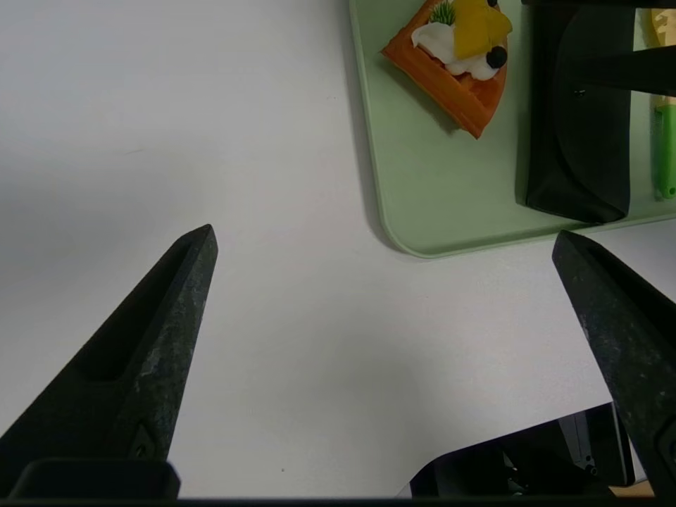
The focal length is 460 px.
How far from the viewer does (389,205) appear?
1.022 ft

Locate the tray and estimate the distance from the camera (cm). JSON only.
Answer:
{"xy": [433, 210], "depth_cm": 32.0}

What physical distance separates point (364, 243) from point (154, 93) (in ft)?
0.530

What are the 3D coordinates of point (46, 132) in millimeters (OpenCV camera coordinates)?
(-167, -69, 263)

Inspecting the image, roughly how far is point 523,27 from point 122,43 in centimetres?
28.4

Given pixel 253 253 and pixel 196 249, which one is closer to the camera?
pixel 196 249

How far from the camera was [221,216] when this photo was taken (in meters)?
0.286

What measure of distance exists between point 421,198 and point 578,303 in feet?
0.689

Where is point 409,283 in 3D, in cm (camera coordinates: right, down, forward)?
(5.0, 2.1, 31.8)

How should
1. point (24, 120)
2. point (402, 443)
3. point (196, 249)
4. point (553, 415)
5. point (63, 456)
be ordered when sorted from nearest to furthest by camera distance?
point (63, 456), point (196, 249), point (24, 120), point (402, 443), point (553, 415)

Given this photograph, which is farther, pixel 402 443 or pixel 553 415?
pixel 553 415

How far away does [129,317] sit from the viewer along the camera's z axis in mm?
89

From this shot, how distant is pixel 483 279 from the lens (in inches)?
13.07

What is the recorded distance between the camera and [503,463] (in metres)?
0.460

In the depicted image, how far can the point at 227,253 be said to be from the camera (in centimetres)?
28.7

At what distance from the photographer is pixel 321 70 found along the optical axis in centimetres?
30.5

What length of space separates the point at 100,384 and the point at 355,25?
0.293 m

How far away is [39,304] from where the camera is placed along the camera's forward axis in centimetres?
26.0
